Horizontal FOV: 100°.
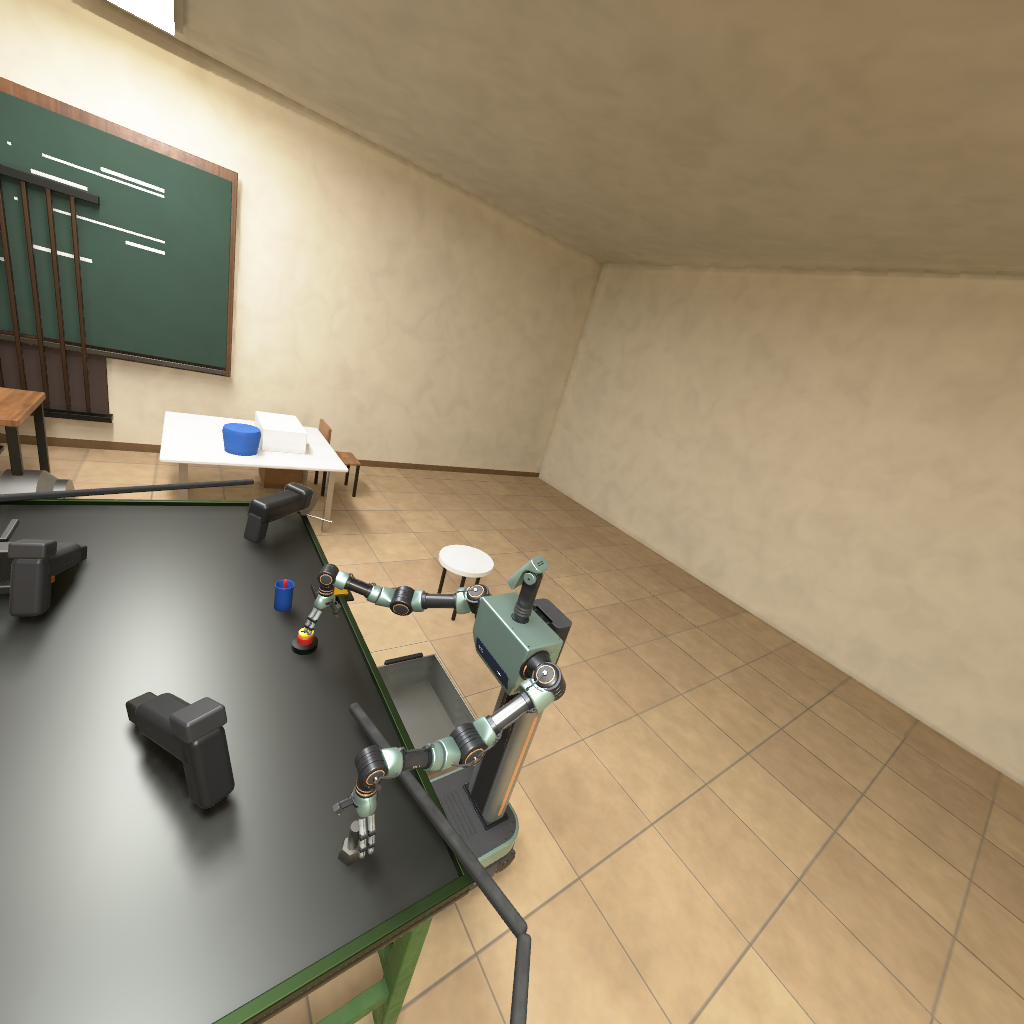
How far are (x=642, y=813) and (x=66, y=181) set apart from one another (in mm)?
6842

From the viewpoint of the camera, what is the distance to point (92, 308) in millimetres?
4278

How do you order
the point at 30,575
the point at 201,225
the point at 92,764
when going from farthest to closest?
1. the point at 201,225
2. the point at 30,575
3. the point at 92,764

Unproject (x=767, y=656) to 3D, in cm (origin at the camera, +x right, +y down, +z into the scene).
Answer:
(274.2, 155.1, 461.0)

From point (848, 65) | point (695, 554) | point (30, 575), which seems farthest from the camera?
point (695, 554)

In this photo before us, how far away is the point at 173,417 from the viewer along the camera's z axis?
13.958 feet

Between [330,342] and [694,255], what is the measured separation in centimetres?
495.3

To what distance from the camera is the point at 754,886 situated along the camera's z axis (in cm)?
230.8

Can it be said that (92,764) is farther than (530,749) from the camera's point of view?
No

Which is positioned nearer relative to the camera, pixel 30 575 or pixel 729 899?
pixel 30 575

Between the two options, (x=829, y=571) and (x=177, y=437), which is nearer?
(x=177, y=437)

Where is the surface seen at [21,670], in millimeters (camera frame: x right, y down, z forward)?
(-1642, 531, 1438)

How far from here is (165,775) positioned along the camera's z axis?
1267mm

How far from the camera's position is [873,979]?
205.2 cm

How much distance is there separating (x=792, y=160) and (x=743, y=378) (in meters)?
2.827

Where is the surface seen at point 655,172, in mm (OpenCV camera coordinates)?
(1273, -3011, 3810)

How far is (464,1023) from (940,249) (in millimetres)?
6048

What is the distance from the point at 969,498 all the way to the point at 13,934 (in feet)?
20.400

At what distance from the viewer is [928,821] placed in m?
3.066

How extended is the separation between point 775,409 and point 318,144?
6.105 m

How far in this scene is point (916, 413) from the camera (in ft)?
14.027

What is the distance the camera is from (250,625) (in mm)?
1892

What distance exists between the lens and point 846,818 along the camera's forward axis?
113.95 inches
